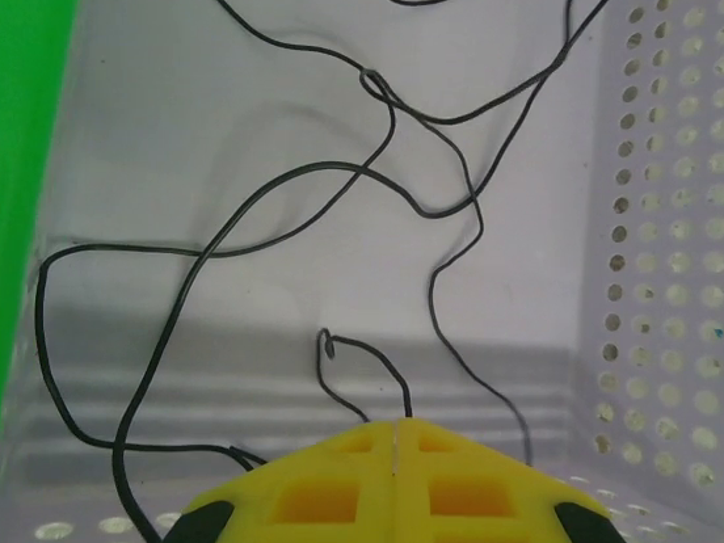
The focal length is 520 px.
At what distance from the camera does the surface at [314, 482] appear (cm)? 7.2 cm
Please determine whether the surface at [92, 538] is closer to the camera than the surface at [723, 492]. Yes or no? yes
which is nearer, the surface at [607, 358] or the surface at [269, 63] the surface at [269, 63]
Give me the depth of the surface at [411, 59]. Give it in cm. 21.7 cm
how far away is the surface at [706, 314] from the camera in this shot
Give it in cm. 20.9 cm
